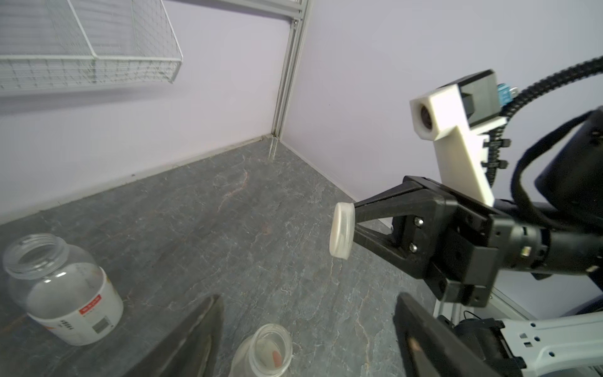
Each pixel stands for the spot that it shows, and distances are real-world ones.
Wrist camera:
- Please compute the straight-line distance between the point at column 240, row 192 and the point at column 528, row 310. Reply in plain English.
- The 3D distance between the point at column 240, row 192 and the point at column 528, row 310 comes to 83.4 cm.
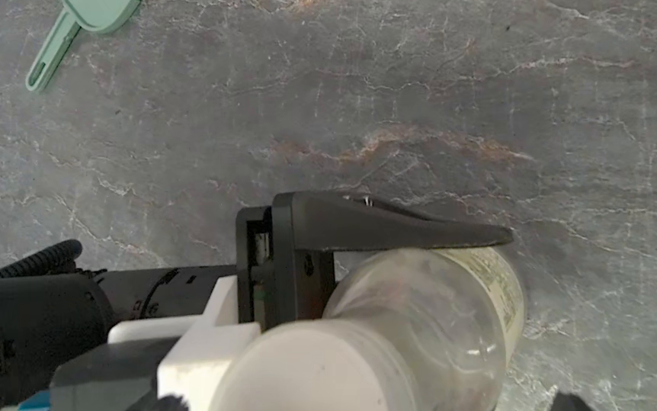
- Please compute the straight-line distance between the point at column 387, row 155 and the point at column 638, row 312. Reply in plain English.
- The 3D distance between the point at column 387, row 155 and the point at column 638, row 312 comes to 15.4 cm.
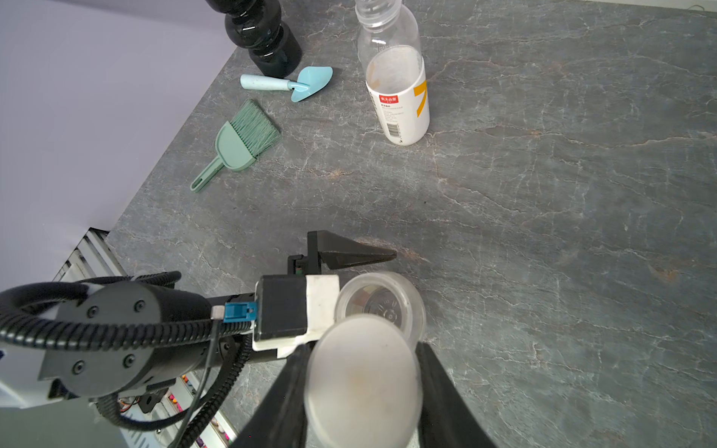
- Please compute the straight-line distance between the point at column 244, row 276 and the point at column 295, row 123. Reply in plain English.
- The 3D distance between the point at column 244, row 276 and the point at column 295, row 123 comes to 25.7 cm.
